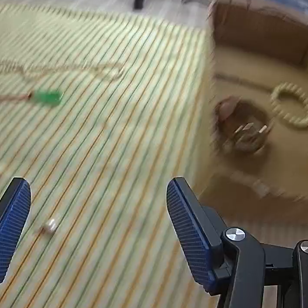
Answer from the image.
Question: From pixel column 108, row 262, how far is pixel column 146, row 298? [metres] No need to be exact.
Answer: Approx. 0.04 m

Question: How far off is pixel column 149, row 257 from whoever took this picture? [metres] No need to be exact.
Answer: Approx. 0.18 m

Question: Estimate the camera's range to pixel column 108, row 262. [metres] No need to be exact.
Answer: Approx. 0.17 m

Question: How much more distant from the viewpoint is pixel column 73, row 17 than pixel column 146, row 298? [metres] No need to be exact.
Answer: Approx. 0.18 m

